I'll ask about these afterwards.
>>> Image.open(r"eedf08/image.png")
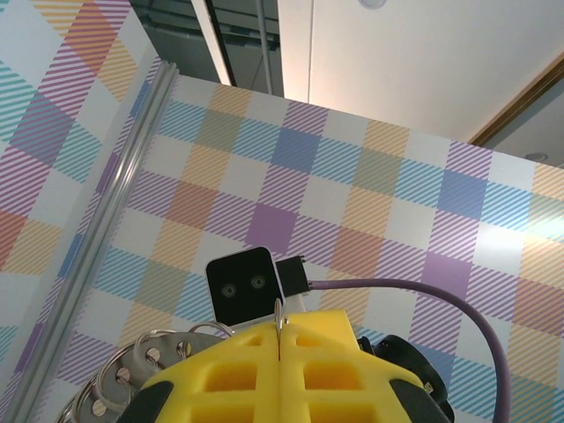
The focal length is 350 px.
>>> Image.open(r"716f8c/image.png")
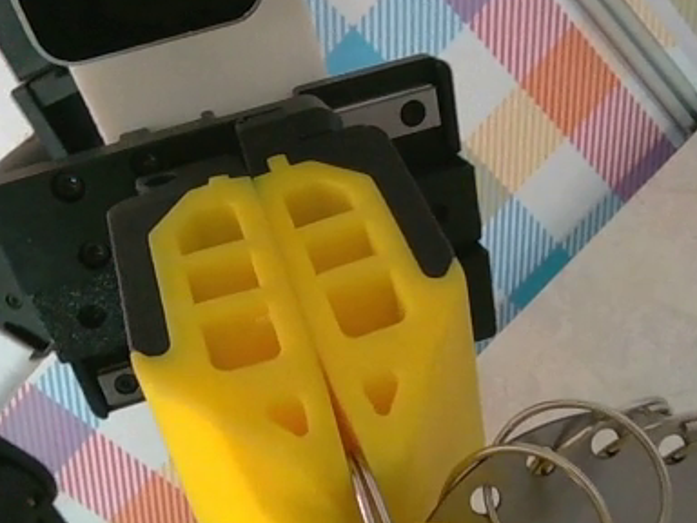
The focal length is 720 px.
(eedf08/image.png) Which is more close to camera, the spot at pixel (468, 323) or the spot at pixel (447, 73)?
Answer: the spot at pixel (468, 323)
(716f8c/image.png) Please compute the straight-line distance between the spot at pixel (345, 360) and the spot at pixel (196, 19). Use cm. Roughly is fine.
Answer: roughly 7 centimetres
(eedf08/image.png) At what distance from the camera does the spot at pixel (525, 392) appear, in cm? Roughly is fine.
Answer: roughly 61 centimetres
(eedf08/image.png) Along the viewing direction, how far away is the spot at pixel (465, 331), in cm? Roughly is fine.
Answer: roughly 64 centimetres
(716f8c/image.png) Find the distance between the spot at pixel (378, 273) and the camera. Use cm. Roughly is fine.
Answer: roughly 11 centimetres
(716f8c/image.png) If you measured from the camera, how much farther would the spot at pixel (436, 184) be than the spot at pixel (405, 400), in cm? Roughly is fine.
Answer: roughly 7 centimetres
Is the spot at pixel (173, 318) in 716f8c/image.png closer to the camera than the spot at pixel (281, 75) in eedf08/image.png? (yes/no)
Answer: yes
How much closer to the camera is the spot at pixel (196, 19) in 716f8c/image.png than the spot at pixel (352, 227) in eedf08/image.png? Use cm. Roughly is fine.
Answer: 56 centimetres
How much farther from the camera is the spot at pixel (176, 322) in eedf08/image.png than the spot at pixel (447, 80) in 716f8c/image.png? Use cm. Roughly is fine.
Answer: 51 centimetres
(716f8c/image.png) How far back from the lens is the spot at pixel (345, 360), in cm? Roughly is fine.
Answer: roughly 10 centimetres
